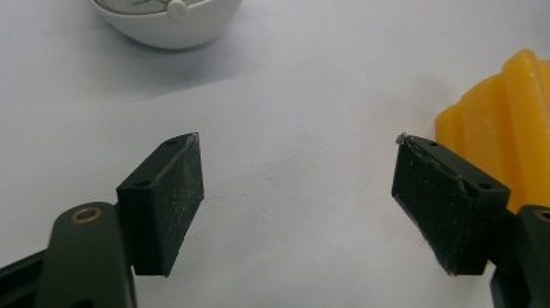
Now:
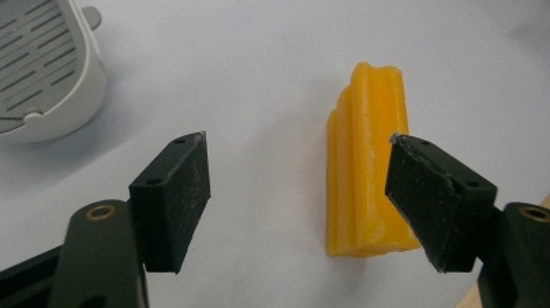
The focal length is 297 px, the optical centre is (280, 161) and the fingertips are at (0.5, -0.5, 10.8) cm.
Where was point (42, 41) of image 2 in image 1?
out of view
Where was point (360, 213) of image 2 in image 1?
[539, 195]
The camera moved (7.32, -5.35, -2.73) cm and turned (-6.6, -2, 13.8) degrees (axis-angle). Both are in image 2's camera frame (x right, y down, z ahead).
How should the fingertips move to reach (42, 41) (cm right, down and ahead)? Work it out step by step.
In image 1: out of view, so can't triangulate
Depth by eye ≈ 19.5 cm
Right of the camera = (x − centre x) × depth / focal length = (42 − 280) × 19.5 / 297 = -15.6 cm
Down from the camera = (y − centre y) × depth / focal length = (41 − 161) × 19.5 / 297 = -7.9 cm
From the fingertips = (right, down, depth) − fingertips = (-15.6, -7.9, 19.5) − (0.5, -0.5, 10.8) = (-16.1, -7.4, 8.7) cm
Would the fingertips close on that exact spot? no
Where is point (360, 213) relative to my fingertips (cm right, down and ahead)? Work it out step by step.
In image 1: (539, 195)
Lens distortion: small
Without the rotation = (539, 195) rotated by (6.6, 2, -13.8) degrees = (556, 95)
Shift in x = 556 − 360 = 196 px
Pixels from centre = 556 − 280 = 276 px
Depth = (focal length × move right − pixels from centre × move ahead) / shift = (297 × 7.32 − 276 × (-2.73)) / 196 = (2174.04 − (-753.48)) / 196 = 2927.52 / 196 = 14.9 cm
Right of the camera = (x − centre x) × depth / focal length = (360 − 280) × 14.9 / 297 = 4.0 cm
Down from the camera = (y − centre y) × depth / focal length = (213 − 161) × 14.9 / 297 = 2.6 cm
From the fingertips = (right, down, depth) − fingertips = (4.0, 2.6, 14.9) − (0.5, -0.5, 10.8) = (3.5, 3.1, 4.1) cm
Would the fingertips close on that exact spot? no
